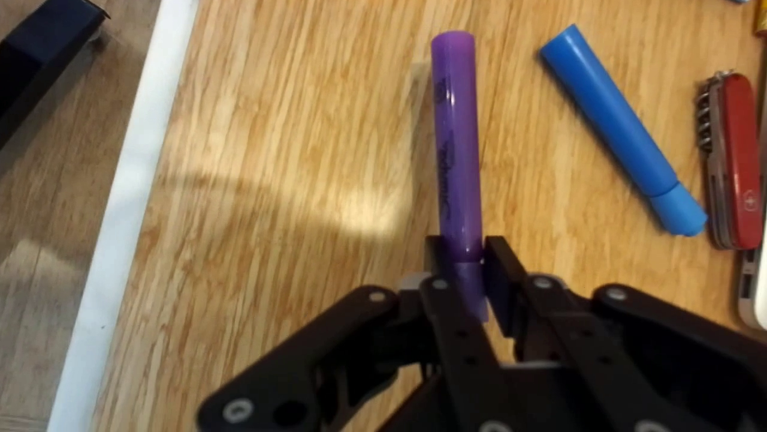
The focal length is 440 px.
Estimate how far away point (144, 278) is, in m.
0.179
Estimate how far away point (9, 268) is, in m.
0.843
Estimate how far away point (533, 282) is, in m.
0.127
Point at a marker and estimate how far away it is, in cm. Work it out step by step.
Location: (458, 144)
Edges: (438, 177), (479, 175)
Apparent size = sqrt((479 - 438)^2 + (177 - 175)^2) = 41 px
True size: about 1.6 cm
Distance from the camera = focal length * true size / apparent size = 440 * 1.6 / 41 = 17.2 cm
